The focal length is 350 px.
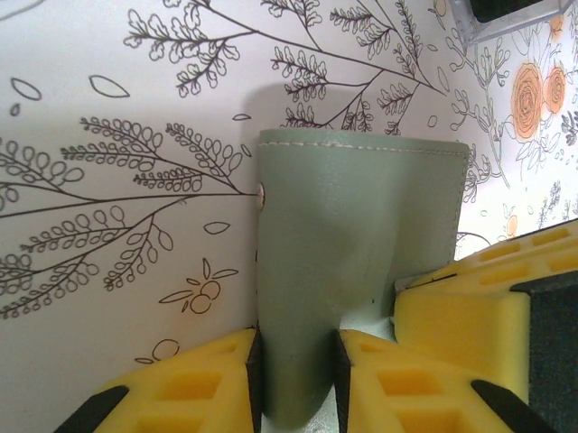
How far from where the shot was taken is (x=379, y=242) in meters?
0.092

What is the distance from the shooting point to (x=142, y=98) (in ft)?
0.235

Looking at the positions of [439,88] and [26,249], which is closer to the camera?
[26,249]

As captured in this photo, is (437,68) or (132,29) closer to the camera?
(132,29)

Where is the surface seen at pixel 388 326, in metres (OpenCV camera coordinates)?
(0.028, 0.032, 0.102)

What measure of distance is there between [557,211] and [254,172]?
0.234m

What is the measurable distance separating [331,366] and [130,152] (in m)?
0.071

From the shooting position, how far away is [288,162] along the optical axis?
0.258 ft

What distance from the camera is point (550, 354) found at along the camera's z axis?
0.063 meters

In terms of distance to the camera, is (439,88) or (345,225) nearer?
(345,225)

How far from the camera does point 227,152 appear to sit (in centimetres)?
8.5

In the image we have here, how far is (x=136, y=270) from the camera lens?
0.075m

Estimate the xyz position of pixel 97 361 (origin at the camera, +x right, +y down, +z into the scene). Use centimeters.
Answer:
(-4.1, 3.0, 7.2)

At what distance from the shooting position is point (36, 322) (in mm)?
65

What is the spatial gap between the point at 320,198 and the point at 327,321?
0.103 feet

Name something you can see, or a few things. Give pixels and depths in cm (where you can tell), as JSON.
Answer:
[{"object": "clear plastic box", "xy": [506, 18]}, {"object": "card holder", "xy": [361, 207], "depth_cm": 8.6}]

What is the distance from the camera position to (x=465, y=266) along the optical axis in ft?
0.312
